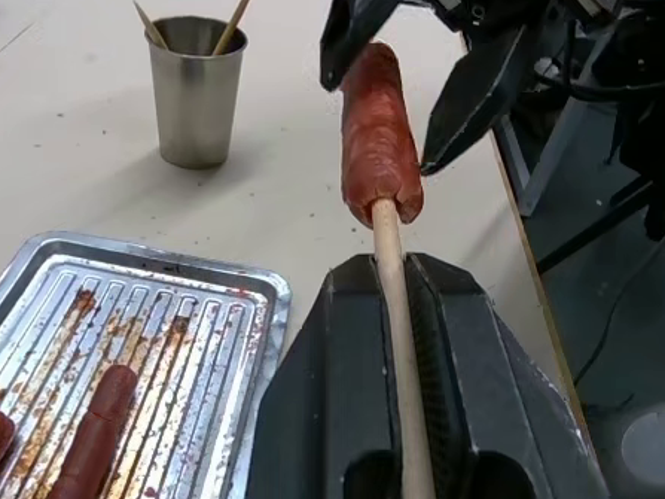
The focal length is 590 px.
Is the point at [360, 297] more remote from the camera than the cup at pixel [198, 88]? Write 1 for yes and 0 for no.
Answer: 0
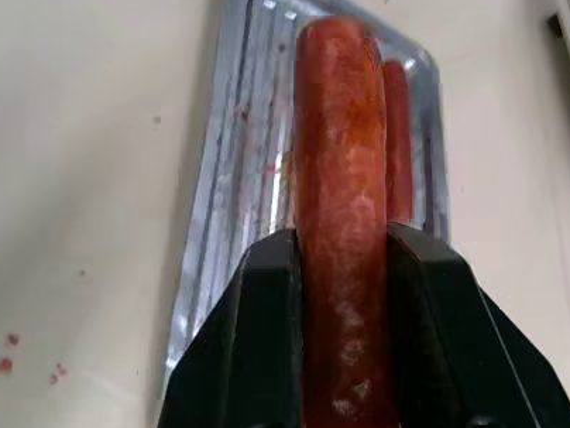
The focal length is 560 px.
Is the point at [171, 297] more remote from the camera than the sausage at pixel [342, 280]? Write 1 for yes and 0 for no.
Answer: 1
